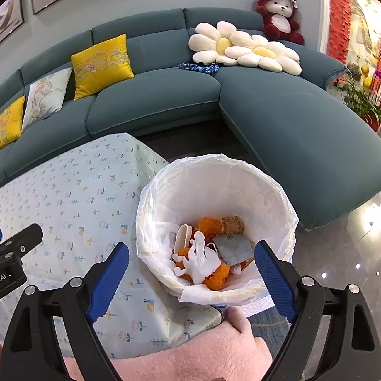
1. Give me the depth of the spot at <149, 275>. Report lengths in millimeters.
about 246 millimeters
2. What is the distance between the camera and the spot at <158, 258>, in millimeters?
about 246 millimeters
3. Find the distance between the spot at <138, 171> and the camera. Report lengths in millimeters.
about 401 millimeters
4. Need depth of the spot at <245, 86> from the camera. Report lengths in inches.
about 28.3 inches
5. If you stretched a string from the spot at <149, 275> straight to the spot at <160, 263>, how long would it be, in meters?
about 0.036 meters
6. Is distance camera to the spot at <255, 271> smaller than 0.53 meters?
yep
